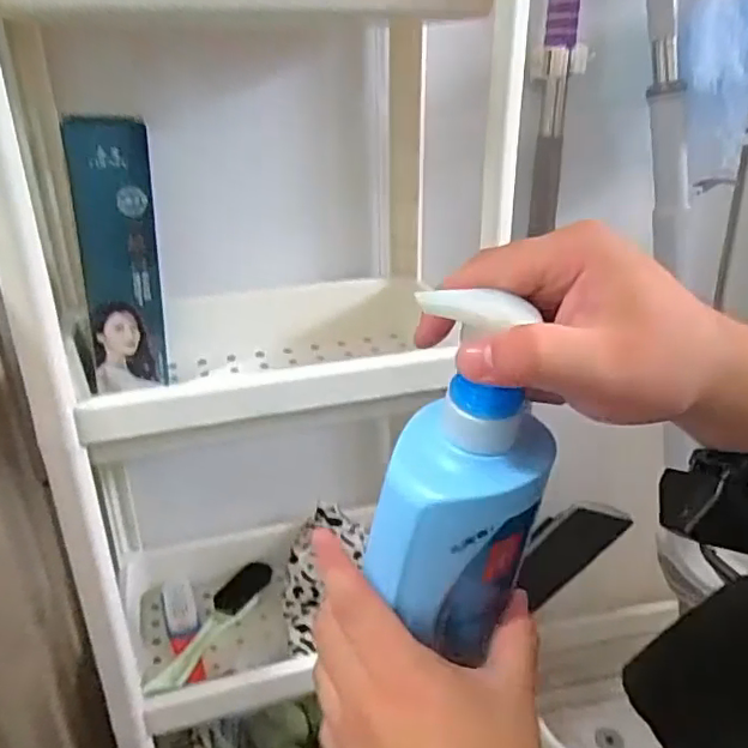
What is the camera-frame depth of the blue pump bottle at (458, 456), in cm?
31.2
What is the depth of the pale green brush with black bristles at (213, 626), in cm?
73.3
